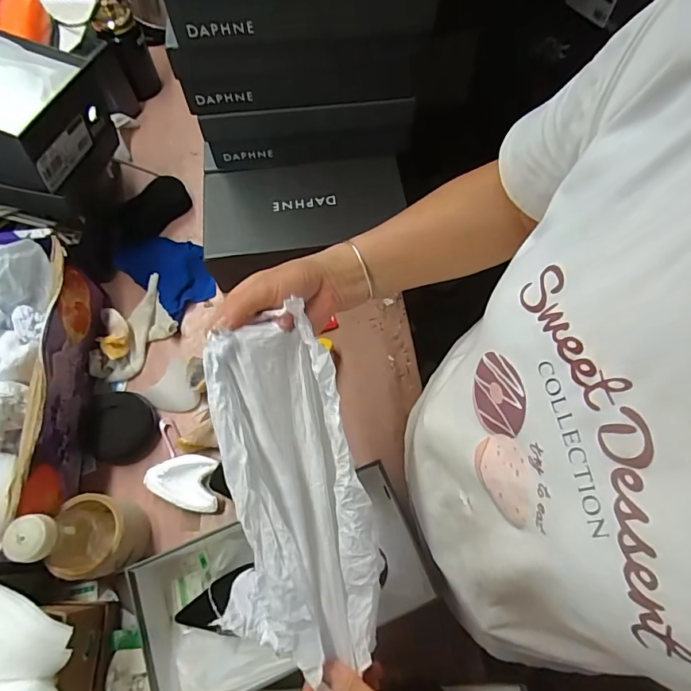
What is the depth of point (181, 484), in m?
0.592
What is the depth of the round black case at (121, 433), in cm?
62.8
